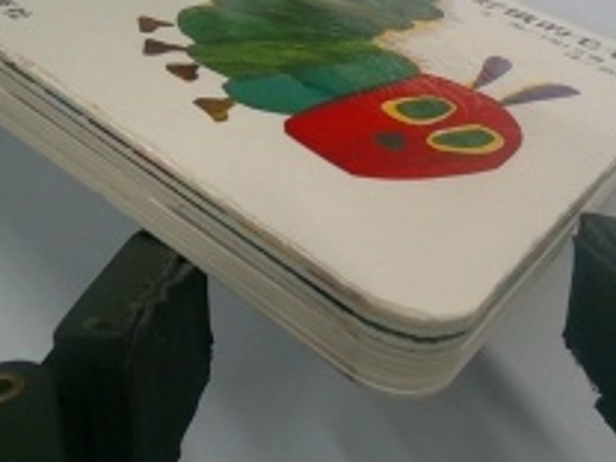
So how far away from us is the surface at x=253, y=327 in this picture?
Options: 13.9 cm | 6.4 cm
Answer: 13.9 cm
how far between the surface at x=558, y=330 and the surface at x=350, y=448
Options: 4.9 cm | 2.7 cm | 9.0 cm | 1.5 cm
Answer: 4.9 cm
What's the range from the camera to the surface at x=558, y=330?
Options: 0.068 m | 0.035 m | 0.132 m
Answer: 0.132 m
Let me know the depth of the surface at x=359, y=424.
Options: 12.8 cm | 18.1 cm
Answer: 12.8 cm
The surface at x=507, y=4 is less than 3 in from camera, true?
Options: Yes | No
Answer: No
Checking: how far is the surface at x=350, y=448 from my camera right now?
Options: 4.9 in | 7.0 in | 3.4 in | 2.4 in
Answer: 4.9 in
